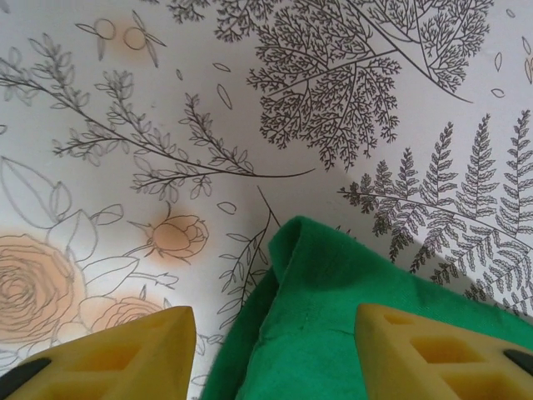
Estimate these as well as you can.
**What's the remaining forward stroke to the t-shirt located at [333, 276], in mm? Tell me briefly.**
About 24 mm.

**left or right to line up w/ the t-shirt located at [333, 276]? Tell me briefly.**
My answer: right.

